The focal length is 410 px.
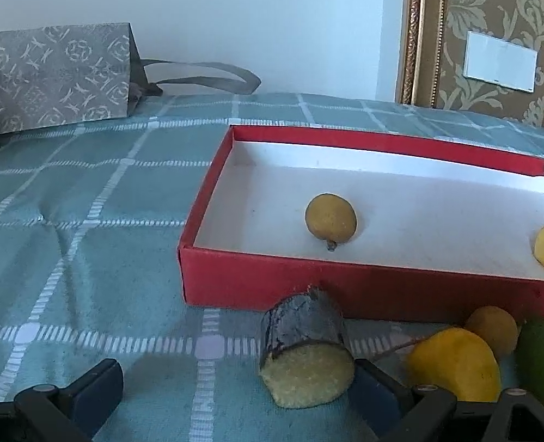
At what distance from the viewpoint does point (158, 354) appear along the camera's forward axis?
0.544ft

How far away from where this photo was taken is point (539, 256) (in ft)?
0.78

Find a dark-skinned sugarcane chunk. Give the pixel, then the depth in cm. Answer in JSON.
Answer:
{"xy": [306, 349], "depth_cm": 13.4}

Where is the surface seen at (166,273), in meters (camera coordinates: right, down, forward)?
(-0.058, 0.028, 0.216)

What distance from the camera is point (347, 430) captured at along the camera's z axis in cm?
13.8

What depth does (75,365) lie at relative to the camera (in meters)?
0.15

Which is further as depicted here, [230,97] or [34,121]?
[230,97]

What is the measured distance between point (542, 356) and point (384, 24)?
707 millimetres

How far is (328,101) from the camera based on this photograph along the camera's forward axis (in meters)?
0.57

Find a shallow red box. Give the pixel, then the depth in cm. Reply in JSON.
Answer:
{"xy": [403, 290], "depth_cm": 17.5}

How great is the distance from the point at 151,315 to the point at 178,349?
0.03 m

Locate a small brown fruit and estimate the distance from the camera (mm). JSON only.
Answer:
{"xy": [491, 330], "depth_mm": 162}

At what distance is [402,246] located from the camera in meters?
0.25

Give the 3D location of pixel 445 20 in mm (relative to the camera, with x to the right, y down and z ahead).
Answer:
(314, -364, 622)

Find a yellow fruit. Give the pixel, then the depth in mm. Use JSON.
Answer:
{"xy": [455, 369], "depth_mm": 134}

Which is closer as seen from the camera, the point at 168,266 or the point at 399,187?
the point at 168,266

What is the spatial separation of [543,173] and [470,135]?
176mm

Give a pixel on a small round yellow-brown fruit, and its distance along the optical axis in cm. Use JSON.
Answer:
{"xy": [331, 219], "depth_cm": 22.8}

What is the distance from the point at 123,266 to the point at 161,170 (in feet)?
0.45

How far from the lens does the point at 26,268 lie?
20.8 centimetres

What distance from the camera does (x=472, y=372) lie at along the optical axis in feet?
0.44

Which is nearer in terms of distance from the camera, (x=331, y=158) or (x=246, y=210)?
(x=246, y=210)
